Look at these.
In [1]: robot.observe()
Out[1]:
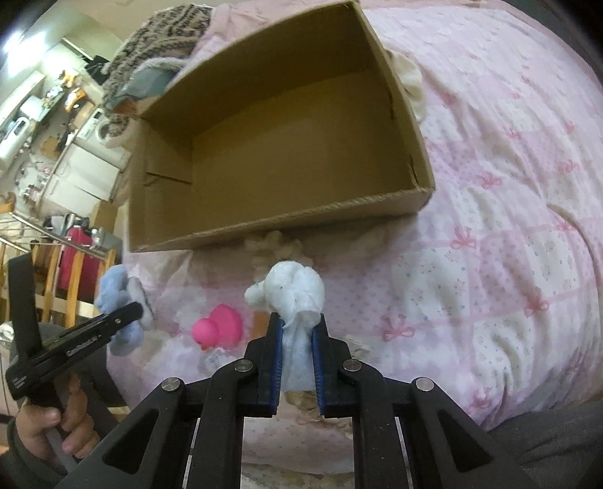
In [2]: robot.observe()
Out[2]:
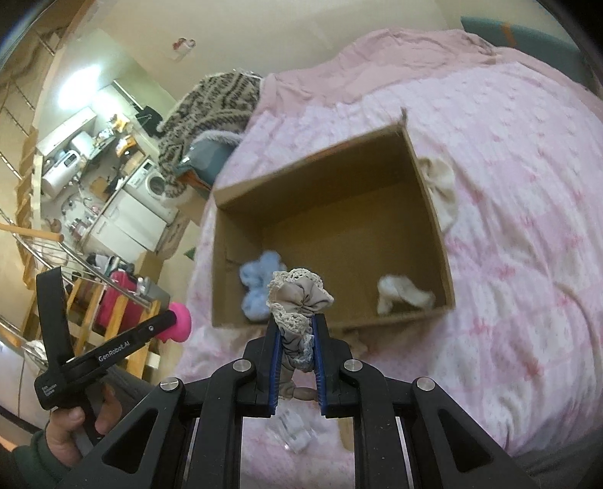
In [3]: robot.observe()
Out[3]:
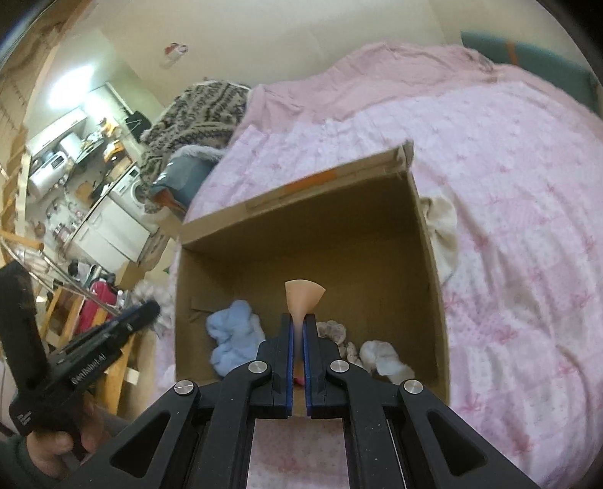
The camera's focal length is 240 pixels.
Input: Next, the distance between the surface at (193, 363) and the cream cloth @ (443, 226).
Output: The straight-line distance between the surface at (193, 363) and the cream cloth @ (443, 226) is 0.361 meters.
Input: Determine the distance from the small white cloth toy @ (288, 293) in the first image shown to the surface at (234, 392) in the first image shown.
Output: The actual distance between the small white cloth toy @ (288, 293) in the first image shown and the surface at (234, 392) in the first image shown is close to 0.062 meters.
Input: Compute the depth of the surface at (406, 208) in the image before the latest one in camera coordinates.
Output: The distance from the camera to the surface at (406, 208) in the image before the latest one comes out to 0.286 meters.
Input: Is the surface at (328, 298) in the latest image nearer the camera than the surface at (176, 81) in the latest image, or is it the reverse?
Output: Checking the surface at (328, 298) in the latest image against the surface at (176, 81) in the latest image, the one with less depth is the surface at (328, 298) in the latest image.
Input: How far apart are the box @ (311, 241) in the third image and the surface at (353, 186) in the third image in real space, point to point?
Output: The distance from the box @ (311, 241) in the third image to the surface at (353, 186) in the third image is 0.116 meters.
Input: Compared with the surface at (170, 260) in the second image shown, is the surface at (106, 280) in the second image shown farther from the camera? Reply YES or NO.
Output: NO
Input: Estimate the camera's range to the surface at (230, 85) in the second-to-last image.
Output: The surface at (230, 85) in the second-to-last image appears at a camera distance of 0.856 meters.
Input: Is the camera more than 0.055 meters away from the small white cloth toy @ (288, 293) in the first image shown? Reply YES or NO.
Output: YES
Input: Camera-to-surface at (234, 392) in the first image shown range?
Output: The surface at (234, 392) in the first image shown lies at roughly 0.059 meters from the camera.
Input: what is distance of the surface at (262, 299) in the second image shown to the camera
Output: The scene depth at the surface at (262, 299) in the second image shown is 0.319 meters.
